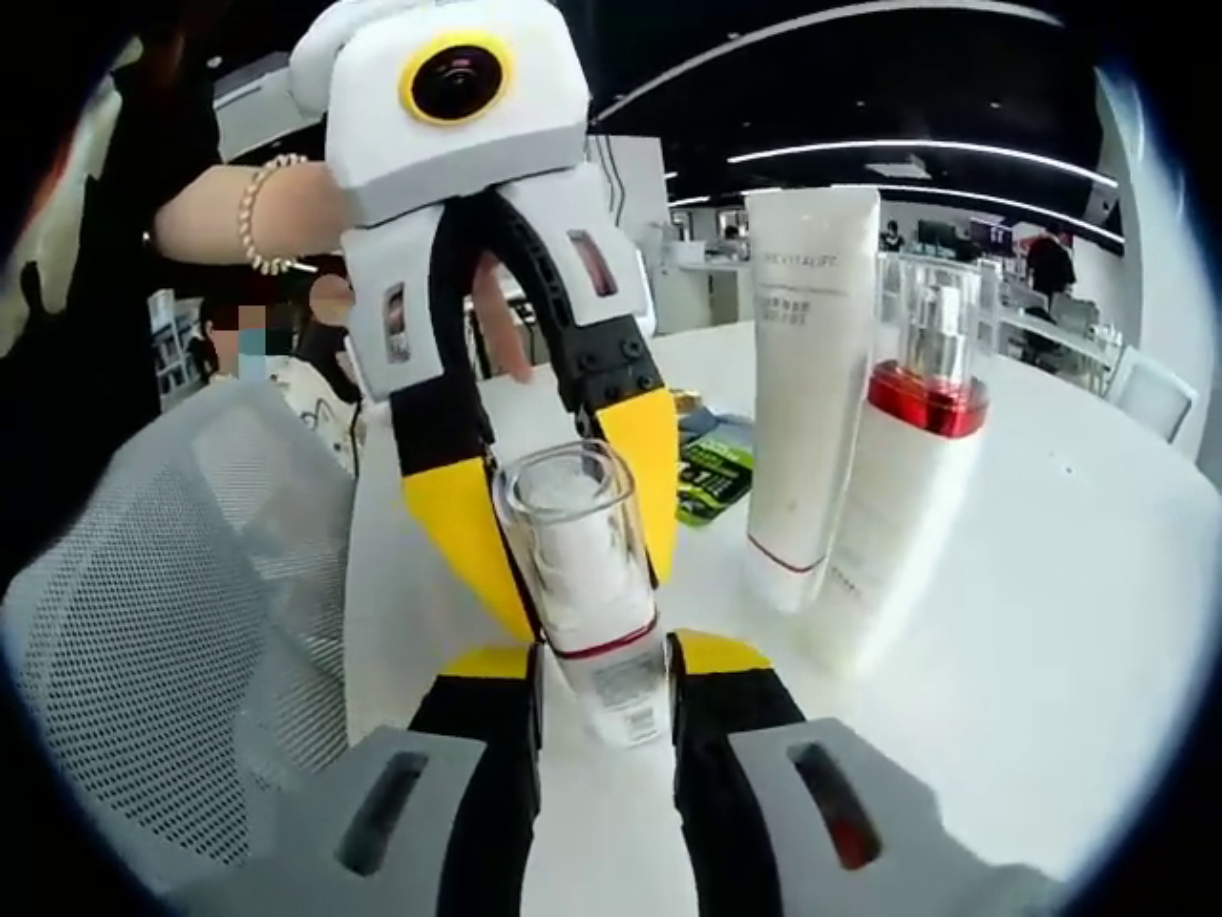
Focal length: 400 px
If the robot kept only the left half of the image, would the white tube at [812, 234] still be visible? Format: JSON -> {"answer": "no"}
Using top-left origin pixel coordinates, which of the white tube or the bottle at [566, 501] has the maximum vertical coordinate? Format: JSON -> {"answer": "the bottle"}
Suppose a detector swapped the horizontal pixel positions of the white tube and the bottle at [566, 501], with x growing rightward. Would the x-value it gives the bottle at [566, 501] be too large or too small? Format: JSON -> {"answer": "too large"}
